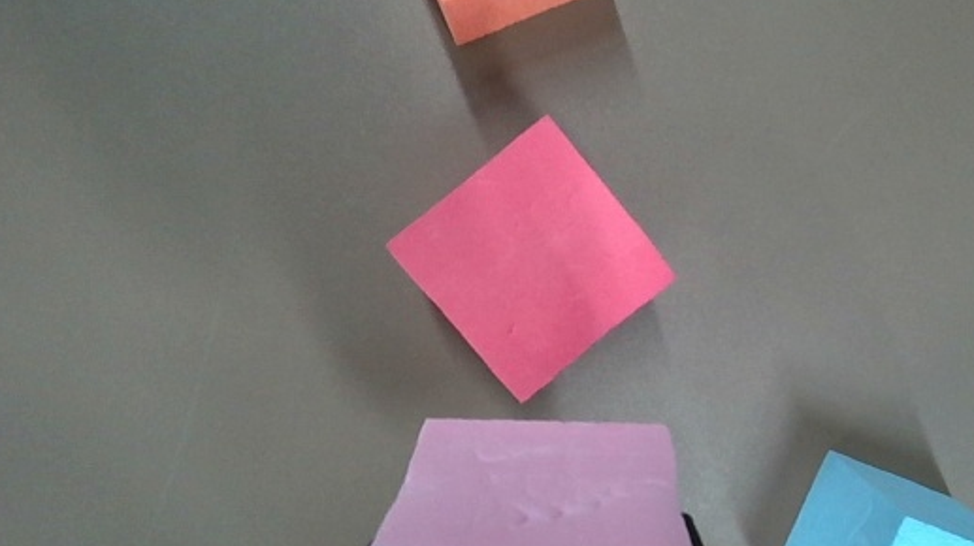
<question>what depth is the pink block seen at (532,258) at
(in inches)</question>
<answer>I'd estimate 8.3 inches.</answer>
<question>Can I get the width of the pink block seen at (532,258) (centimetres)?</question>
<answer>I'd estimate 5.9 centimetres.</answer>
